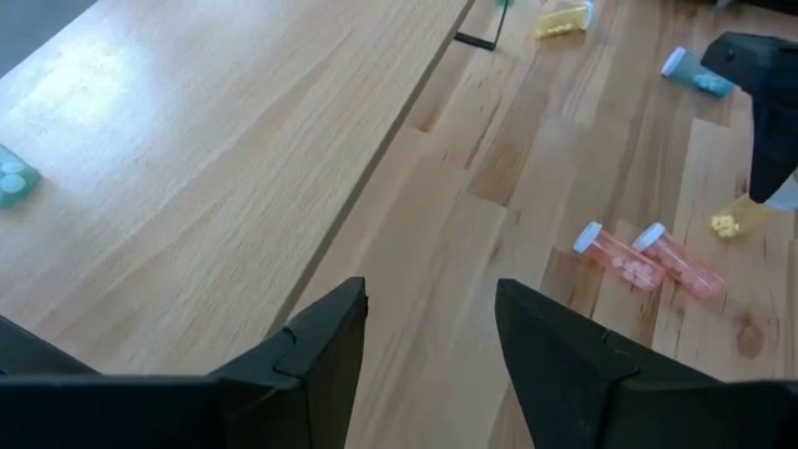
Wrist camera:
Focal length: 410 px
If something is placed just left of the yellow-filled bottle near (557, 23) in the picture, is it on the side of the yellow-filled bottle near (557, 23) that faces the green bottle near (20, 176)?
yes
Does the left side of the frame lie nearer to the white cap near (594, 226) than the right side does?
no
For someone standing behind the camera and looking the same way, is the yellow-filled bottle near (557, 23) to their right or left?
right
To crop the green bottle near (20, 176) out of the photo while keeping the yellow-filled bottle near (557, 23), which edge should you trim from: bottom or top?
bottom
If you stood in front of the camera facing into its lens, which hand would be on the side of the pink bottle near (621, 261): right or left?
left
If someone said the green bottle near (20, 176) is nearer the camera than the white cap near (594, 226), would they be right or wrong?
right
